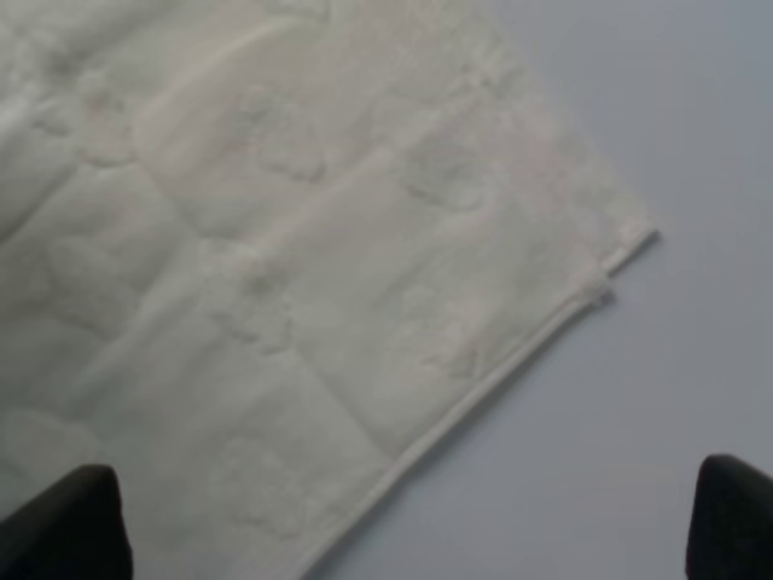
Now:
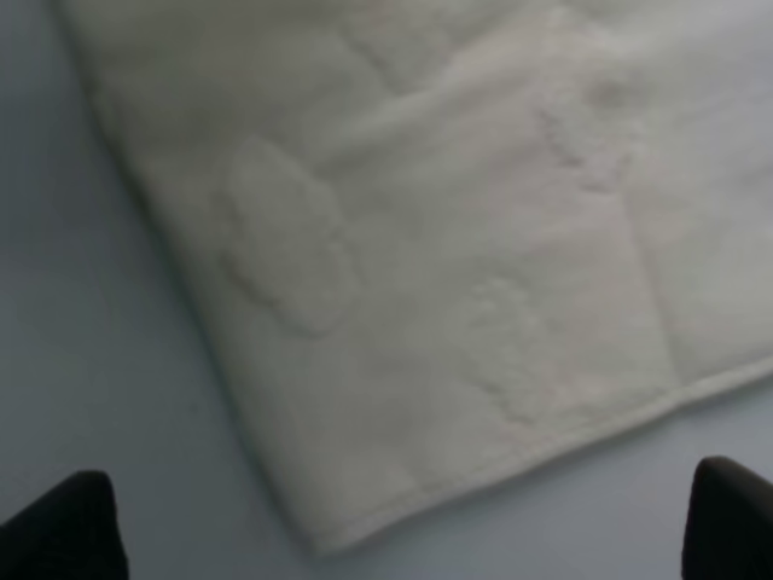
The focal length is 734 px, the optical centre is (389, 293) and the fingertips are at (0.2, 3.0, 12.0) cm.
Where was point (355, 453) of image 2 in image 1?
out of view
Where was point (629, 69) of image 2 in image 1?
[266, 263]
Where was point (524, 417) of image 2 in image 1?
[291, 532]
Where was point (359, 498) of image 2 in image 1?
out of view
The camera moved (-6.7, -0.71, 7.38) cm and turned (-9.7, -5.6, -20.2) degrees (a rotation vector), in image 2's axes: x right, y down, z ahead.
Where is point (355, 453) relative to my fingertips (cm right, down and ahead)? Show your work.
Same point in image 1: out of view, so can't triangulate
Depth ≈ 19.8 cm
Right of the camera = (x - centre x) · depth / focal length = (355 - 389) · 19.8 / 734 = -0.9 cm
Down from the camera = (y - centre y) · depth / focal length = (453 - 293) · 19.8 / 734 = 4.3 cm
From the fingertips = (right, down, depth) - fingertips = (-0.9, 4.3, 19.8) - (0.2, 3.0, 12.0) = (-1.1, 1.3, 7.8) cm
If I closed now, would that point be between the fingertips? no
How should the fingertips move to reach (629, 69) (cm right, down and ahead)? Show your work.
Same point in image 1: (266, 263)
Lens distortion: small
Corrected for the turn = (266, 263) rotated by (9.7, 5.6, 20.2) degrees = (375, 111)
Shift in x = 375 - 629 = -254 px
Pixels from centre = 375 - 389 = -14 px
Depth = (focal length · move right - pixels from centre · move ahead) / shift = (734 · (-6.7) - (-14) · 7.38) / (-254) = (-4917.8 - (-103.32)) / (-254) = -4814.48 / (-254) = 19.0 cm
Right of the camera = (x - centre x) · depth / focal length = (629 - 389) · 19.0 / 734 = 6.2 cm
Down from the camera = (y - centre y) · depth / focal length = (69 - 293) · 19.0 / 734 = -5.8 cm
From the fingertips = (right, down, depth) - fingertips = (6.2, -5.8, 19.0) - (0.2, 3.0, 12.0) = (6.0, -8.8, 7.0) cm
If I closed now, would that point be between the fingertips? no
